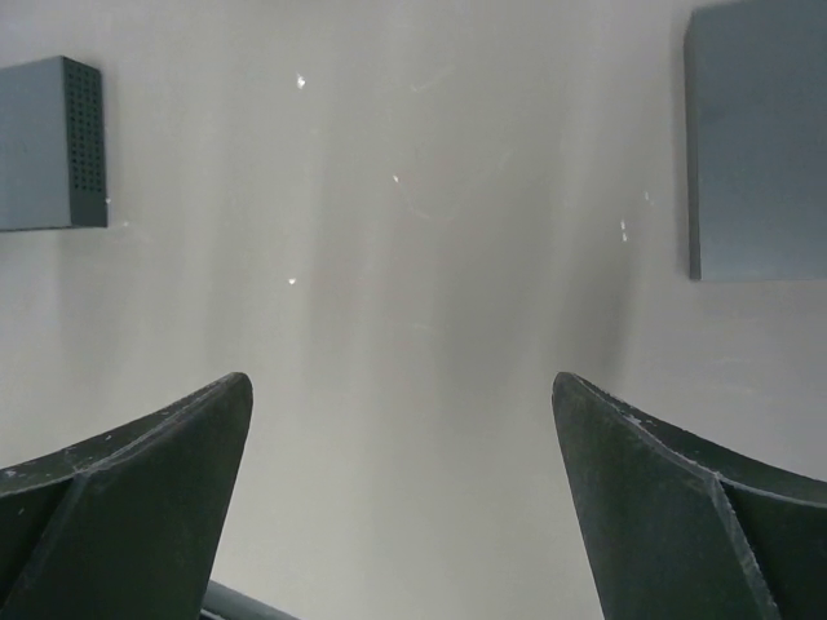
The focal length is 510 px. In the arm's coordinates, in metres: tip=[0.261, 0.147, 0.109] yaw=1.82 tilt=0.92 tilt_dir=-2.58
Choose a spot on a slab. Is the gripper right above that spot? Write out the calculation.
Slab: at (755, 142)
Where the gripper would land: (480, 353)
Error right in the picture ≈ 0.107 m
Error up in the picture ≈ 0.082 m
Picture right, in the arm's axes = (cos(yaw), sin(yaw)) = (cos(1.82), sin(1.82)) = (-0.247, 0.969)
Picture up, in the arm's axes = (-sin(yaw), cos(yaw)) = (-0.969, -0.247)
Move = error right · picture right + error up · picture up = 0.107 · (-0.247, 0.969) + 0.082 · (-0.969, -0.247) = (-0.106, 0.083) m
Goal = tip + move = (0.261, 0.147) + (-0.106, 0.083) = (0.155, 0.230) m
Distance to move = √((-0.106)² + 0.083²) = 0.135 m
Lined up (within 0.02 m)? 0.135 ≥ 0.02, so no
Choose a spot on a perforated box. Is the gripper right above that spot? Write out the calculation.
Perforated box: at (53, 142)
Where the gripper would land: (480, 353)
Error right in the picture ≈ -0.256 m
Error up in the picture ≈ 0.120 m
Picture right, in the arm's axes = (cos(yaw), sin(yaw)) = (cos(1.82), sin(1.82)) = (-0.247, 0.969)
Picture up, in the arm's axes = (-sin(yaw), cos(yaw)) = (-0.969, -0.247)
Move = error right · picture right + error up · picture up = -0.256 · (-0.247, 0.969) + 0.120 · (-0.969, -0.247) = (-0.053, -0.278) m
Goal = tip + move = (0.261, 0.147) + (-0.053, -0.278) = (0.208, -0.131) m
Distance to move = √((-0.053)² + (-0.278)²) = 0.283 m
Lined up (within 0.02 m)? 0.283 ≥ 0.02, so no
